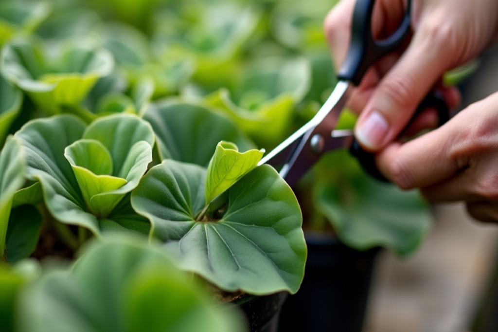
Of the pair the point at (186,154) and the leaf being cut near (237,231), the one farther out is the point at (186,154).
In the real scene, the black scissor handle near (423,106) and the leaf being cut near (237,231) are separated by 0.17m, point to point.
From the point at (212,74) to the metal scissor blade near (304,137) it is 0.15m.
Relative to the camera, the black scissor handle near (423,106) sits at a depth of 0.48m.
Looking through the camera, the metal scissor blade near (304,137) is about 0.42m away.
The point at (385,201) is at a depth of 0.54m.
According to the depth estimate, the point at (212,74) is 0.55m from the camera.
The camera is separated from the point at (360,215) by 0.53m.
